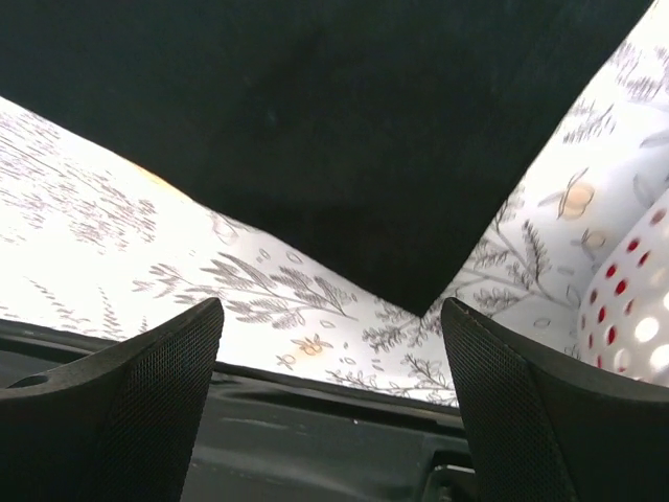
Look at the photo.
The range from the camera to pixel column 240, row 250 is 18.2 centimeters.
The z-distance from the camera to pixel column 631, row 228 is 15.3 centimeters.
Pixel column 609, row 77 is at a depth of 13.2 centimeters.
As the crow flies, pixel column 609, row 77 to pixel column 387, row 240 is 9.3 centimeters.
Along the camera's viewing axis, pixel column 594, row 169 is 14.6 centimeters out.
Between pixel column 211, row 70 and pixel column 422, row 423, the lens is nearest to pixel column 211, row 70.
The straight-line distance between pixel column 240, row 250 and pixel column 631, row 228 is 15.6 centimeters.
From where the picture was taken, pixel column 387, row 240 is about 16.9 centimeters away.
